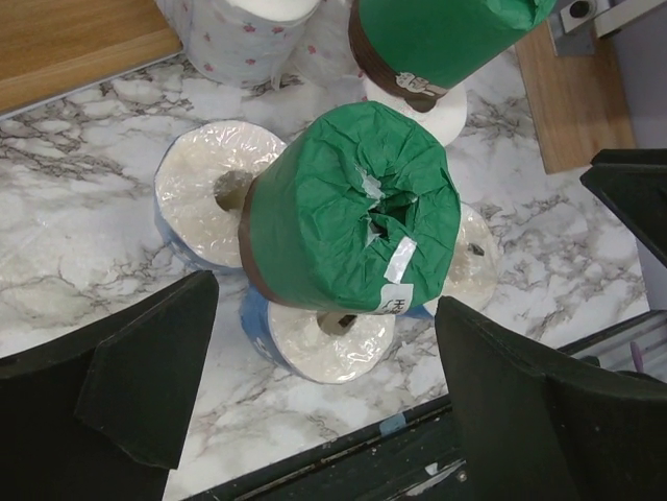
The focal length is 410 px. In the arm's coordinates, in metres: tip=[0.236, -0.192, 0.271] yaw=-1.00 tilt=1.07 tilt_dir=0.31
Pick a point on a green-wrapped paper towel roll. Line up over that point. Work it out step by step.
Green-wrapped paper towel roll: pixel (348, 229)
Going straight down, the gripper lands at: (210, 309)
Offset right in the picture ≈ 0.030 m
Offset up in the picture ≈ 0.038 m
Picture right, in the arm's axes = (cos(yaw), sin(yaw)) = (cos(-1.00), sin(-1.00)) = (0.540, -0.841)
Picture up, in the arm's axes = (-sin(yaw), cos(yaw)) = (0.841, 0.540)
Move = offset right × picture right + offset up × picture up = 0.030 × (0.540, -0.841) + 0.038 × (0.841, 0.540) = (0.048, -0.005) m
Goal = tip + move = (0.236, -0.192) + (0.048, -0.005) = (0.284, -0.197) m
Length of the move = √(0.048² + (-0.005)²) = 0.048 m
Lined up before moving (within 0.02 m)? 0.048 ≥ 0.02, so no
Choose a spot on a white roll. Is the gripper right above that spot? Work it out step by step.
White roll: pixel (445, 120)
Going straight down, the gripper lands at: (210, 309)
Offset right in the picture ≈ 0.183 m
Offset up in the picture ≈ 0.170 m
Picture right, in the arm's axes = (cos(yaw), sin(yaw)) = (cos(-1.00), sin(-1.00)) = (0.540, -0.841)
Picture up, in the arm's axes = (-sin(yaw), cos(yaw)) = (0.841, 0.540)
Move = offset right × picture right + offset up × picture up = 0.183 × (0.540, -0.841) + 0.170 × (0.841, 0.540) = (0.242, -0.062) m
Goal = tip + move = (0.236, -0.192) + (0.242, -0.062) = (0.478, -0.254) m
Length of the move = √(0.242² + (-0.062)²) = 0.250 m
Lined up (within 0.02 m)? 0.250 ≥ 0.02, so no
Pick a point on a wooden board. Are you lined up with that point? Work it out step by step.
Wooden board: pixel (60, 46)
Going straight down, the gripper lands at: (210, 309)
Offset right in the picture ≈ -0.133 m
Offset up in the picture ≈ 0.215 m
Picture right, in the arm's axes = (cos(yaw), sin(yaw)) = (cos(-1.00), sin(-1.00)) = (0.540, -0.841)
Picture up, in the arm's axes = (-sin(yaw), cos(yaw)) = (0.841, 0.540)
Move = offset right × picture right + offset up × picture up = -0.133 × (0.540, -0.841) + 0.215 × (0.841, 0.540) = (0.109, 0.228) m
Goal = tip + move = (0.236, -0.192) + (0.109, 0.228) = (0.345, 0.036) m
Length of the move = √(0.109² + 0.228²) = 0.253 m
Lined up (within 0.02 m)? 0.253 ≥ 0.02, so no
